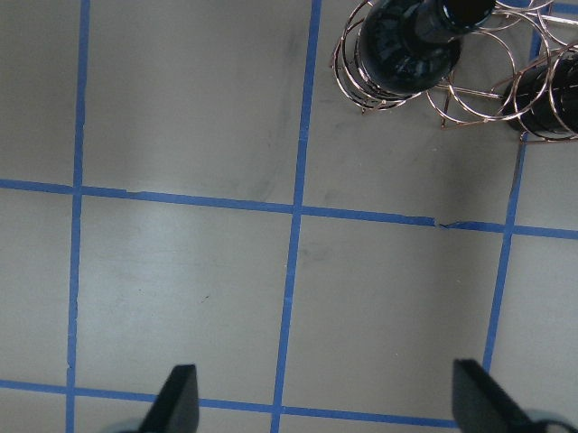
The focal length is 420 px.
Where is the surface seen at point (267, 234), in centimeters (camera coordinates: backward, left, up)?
(-46.8, 3.0, -2.4)

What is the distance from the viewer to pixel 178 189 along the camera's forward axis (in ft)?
1.515

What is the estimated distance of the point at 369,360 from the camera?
19.14 inches

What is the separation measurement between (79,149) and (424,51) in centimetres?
37.2

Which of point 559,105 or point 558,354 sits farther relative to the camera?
point 558,354

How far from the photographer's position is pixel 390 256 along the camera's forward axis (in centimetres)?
47.1

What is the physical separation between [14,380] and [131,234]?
0.753ft

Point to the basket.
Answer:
[470, 103]

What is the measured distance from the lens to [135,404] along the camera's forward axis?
49.4cm

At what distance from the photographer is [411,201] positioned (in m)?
0.462

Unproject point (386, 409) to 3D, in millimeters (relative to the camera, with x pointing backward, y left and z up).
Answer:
(-494, -109, -233)

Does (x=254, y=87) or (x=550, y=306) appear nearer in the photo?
(x=254, y=87)

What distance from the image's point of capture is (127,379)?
490 millimetres

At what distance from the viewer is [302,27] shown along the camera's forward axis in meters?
0.439

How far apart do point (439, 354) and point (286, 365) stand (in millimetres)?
178

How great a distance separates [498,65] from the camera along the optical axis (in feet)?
1.450

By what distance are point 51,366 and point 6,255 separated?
0.457ft
